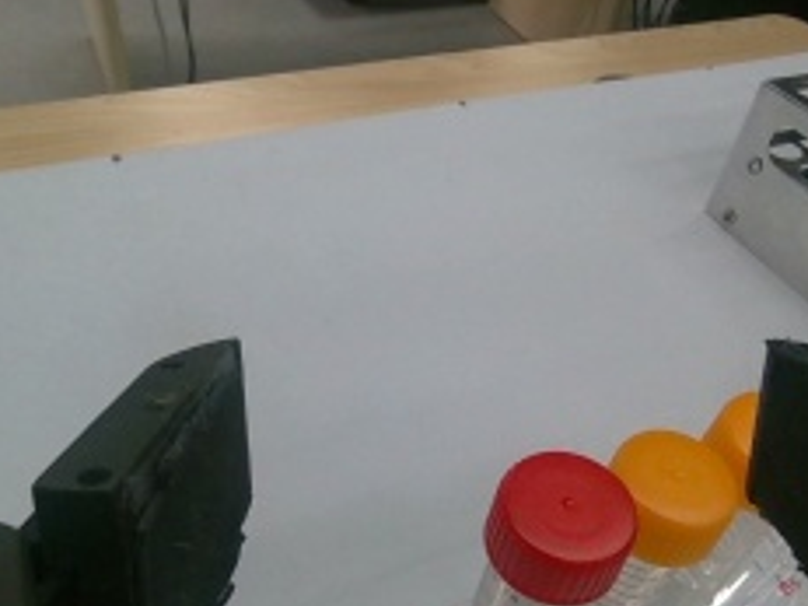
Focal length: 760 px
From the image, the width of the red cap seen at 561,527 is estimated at 19 mm.
